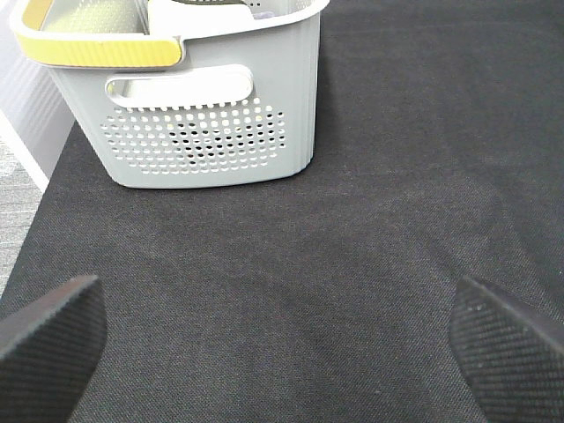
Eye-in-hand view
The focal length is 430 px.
Question: Gripper needs to face the yellow handle @ (98, 48). What's the shift across and up/down? (Unit: centimetres) Just the number. Use signs: + is right and up.
Answer: (-13.0, 5.7)

Question: After a 40 centimetres push forward along its pointing axis, is the end effector still shy of the yellow handle @ (98, 48)? Answer yes or no.
Answer: No.

